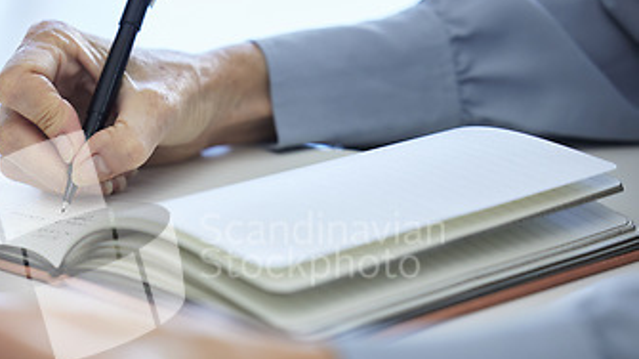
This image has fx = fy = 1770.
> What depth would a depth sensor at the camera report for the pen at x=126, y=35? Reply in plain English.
Roughly 30.2 in from the viewpoint.
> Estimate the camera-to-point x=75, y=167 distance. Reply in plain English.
Depth: 29.0 in.
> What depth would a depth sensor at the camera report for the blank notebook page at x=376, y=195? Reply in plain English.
It's about 25.2 in away.
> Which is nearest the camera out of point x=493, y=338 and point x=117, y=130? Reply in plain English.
Going with point x=493, y=338.
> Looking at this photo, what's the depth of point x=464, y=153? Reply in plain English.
Depth: 26.6 in.
